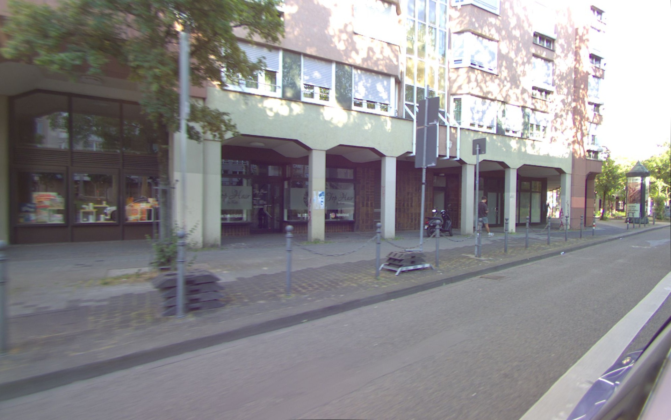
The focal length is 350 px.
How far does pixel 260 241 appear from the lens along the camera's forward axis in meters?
11.6

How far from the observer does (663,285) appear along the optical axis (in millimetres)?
6622

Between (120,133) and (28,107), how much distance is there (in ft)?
15.2

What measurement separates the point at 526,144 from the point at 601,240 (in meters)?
5.50

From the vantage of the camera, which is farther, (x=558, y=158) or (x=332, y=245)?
(x=558, y=158)

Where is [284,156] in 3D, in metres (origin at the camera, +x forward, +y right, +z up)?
(13.92, -1.87, 1.89)

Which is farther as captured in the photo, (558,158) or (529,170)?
(529,170)

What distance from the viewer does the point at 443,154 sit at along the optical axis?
15.2 metres

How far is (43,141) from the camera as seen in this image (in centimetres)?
1632

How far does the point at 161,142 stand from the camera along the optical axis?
6.63 meters

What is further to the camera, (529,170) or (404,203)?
(529,170)

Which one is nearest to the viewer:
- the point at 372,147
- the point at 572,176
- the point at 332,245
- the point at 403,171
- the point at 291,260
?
the point at 291,260

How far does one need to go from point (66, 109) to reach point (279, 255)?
10375 mm

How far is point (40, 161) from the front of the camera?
1046 cm

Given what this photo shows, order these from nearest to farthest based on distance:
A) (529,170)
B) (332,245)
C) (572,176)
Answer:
(332,245) < (572,176) < (529,170)

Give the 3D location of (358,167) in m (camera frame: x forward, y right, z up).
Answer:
(15.67, 1.25, 1.65)

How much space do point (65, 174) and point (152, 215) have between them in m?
2.67

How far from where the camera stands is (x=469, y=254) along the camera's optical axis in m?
9.50

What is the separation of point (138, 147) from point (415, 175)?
47.3ft

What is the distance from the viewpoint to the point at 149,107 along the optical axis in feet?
17.9

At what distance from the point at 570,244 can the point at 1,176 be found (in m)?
18.4

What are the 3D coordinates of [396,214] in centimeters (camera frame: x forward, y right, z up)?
(1676, 317, -37)

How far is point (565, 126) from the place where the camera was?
19.1 m
